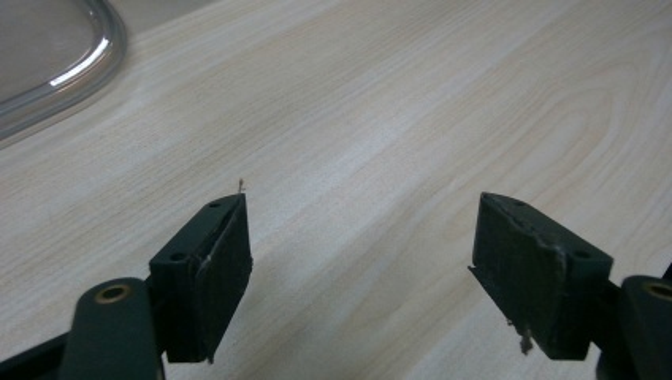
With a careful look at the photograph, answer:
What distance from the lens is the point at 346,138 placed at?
146 mm

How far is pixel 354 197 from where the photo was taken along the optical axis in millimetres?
135

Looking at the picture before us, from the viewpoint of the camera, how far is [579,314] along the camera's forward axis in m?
0.066

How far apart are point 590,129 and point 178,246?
18.4cm

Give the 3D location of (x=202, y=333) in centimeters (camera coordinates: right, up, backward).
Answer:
(-2.6, -2.8, -6.6)

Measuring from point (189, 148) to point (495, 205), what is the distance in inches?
4.44

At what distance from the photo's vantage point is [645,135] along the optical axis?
16.4 centimetres

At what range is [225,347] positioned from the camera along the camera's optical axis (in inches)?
4.23

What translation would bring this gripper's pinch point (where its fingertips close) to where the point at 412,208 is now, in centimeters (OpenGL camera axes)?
(2.0, 0.0, -2.2)

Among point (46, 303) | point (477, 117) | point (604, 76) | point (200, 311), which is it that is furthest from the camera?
point (604, 76)

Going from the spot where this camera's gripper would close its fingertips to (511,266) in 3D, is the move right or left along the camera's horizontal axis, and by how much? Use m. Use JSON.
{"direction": "right", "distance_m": 0.032}

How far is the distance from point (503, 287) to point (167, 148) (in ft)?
0.416

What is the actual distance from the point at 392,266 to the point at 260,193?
0.056 m

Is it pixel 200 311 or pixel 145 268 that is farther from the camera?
pixel 145 268

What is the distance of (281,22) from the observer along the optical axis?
17.3 centimetres

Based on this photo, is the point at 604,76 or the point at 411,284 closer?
the point at 411,284

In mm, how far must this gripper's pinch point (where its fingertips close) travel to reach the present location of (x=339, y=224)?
19

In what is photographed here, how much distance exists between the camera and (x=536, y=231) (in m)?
0.074

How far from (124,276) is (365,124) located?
0.108 m

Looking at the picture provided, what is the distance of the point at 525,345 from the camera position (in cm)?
11.3

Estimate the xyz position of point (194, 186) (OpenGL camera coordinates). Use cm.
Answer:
(-5.4, 0.2, -13.0)

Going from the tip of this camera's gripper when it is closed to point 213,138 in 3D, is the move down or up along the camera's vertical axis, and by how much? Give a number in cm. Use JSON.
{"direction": "up", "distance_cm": 2.9}

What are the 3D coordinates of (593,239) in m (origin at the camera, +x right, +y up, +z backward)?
(0.103, -0.020, -0.137)

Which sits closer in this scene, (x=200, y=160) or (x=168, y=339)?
(x=168, y=339)

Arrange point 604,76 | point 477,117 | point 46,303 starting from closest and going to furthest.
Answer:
point 46,303 → point 477,117 → point 604,76

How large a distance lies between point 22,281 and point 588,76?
0.848 ft

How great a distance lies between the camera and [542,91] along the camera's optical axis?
17.0 centimetres
